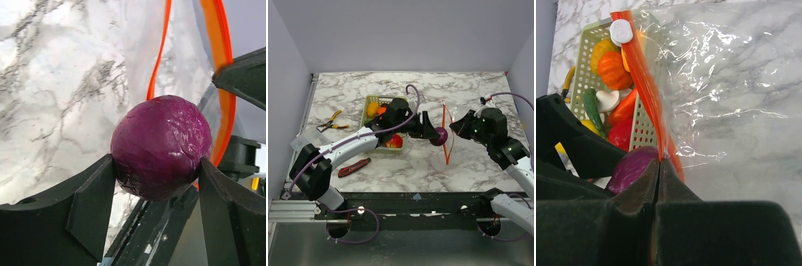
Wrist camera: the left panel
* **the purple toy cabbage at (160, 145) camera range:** 12 centimetres.
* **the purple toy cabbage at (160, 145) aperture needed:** 6 centimetres.
